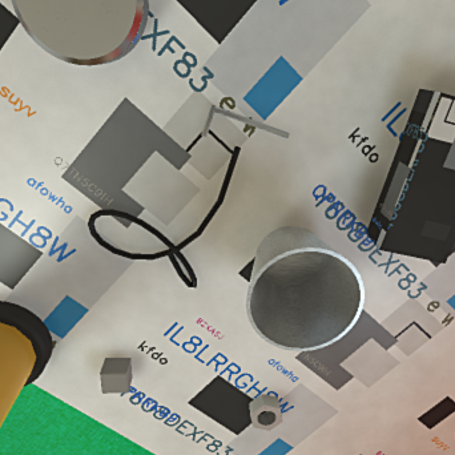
forward TCP travel left to the cup located at (x=302, y=292) = 30 centimetres
the cup located at (x=302, y=292) sideways correction = right 6 centimetres
the hex key located at (x=238, y=119) fingertip range = 30 centimetres
distance, fingertips to the box located at (x=435, y=174) = 32 centimetres
end effector lateral offset to the block located at (x=116, y=375) = left 11 centimetres
